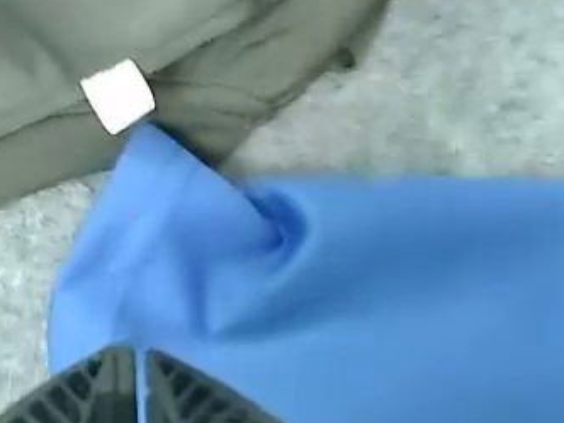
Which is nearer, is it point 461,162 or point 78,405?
point 78,405

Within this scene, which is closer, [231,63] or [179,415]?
[179,415]

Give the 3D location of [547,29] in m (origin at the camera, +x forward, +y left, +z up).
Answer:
(0.217, -0.068, 0.047)

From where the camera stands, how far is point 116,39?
161mm

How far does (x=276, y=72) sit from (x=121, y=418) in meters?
0.106

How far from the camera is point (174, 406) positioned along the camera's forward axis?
11.1 centimetres

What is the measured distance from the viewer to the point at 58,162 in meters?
0.183

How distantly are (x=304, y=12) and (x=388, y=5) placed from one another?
28 mm

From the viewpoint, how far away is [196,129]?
0.625ft

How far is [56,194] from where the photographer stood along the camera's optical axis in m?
0.186

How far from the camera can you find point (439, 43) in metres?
0.210

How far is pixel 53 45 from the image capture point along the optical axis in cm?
16.4

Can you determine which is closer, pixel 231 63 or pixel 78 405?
pixel 78 405

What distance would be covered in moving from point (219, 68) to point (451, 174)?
2.62 inches

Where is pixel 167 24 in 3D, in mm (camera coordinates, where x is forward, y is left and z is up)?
(160, 24, 39)

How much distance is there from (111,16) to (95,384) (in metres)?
0.082

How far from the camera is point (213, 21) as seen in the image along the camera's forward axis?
163 mm

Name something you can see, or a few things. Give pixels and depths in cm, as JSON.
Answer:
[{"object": "small white label", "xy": [118, 97], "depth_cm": 16.6}]
